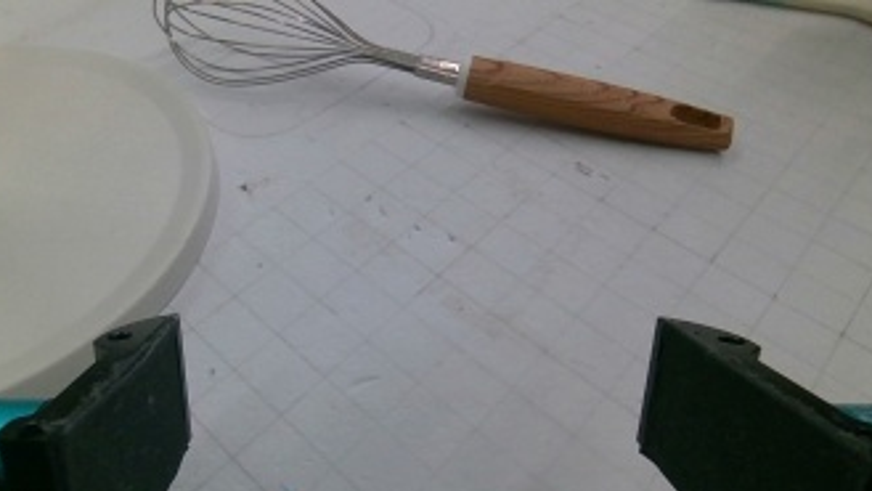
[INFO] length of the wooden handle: 117 millimetres
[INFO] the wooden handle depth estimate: 250 millimetres
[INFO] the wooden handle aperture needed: 19 millimetres
